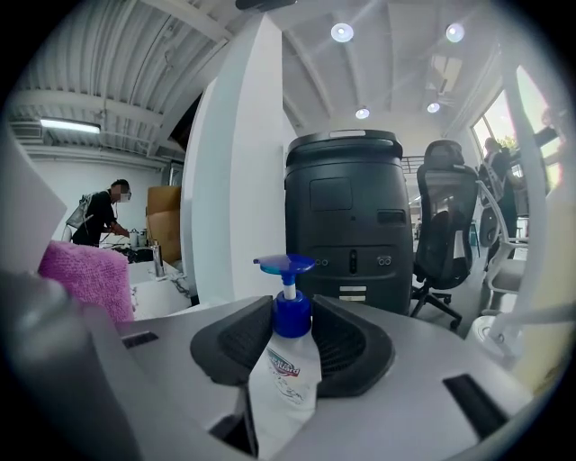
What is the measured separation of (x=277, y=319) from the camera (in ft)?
0.328

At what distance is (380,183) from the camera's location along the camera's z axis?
0.430 meters

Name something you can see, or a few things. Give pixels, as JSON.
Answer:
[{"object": "bottle", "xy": [286, 365]}]

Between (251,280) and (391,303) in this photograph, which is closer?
(251,280)

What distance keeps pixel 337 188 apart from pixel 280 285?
0.404 metres

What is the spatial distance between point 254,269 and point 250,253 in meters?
0.046

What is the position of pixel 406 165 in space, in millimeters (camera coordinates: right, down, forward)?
(4411, -2429, 3890)

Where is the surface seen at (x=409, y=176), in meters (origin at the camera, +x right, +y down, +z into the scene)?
(4.434, -1.940, 3.832)

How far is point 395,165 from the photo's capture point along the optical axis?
1.399 feet

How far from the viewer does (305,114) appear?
14.760 ft

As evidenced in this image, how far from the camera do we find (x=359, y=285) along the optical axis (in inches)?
17.48

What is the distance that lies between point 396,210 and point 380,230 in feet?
0.334

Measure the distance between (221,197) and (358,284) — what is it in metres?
0.515

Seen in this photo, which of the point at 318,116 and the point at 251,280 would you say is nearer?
the point at 251,280

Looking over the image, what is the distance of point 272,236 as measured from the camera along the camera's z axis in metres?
0.422

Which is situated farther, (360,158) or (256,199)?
(360,158)

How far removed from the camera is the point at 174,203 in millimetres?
1027

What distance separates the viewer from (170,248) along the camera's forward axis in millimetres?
1011
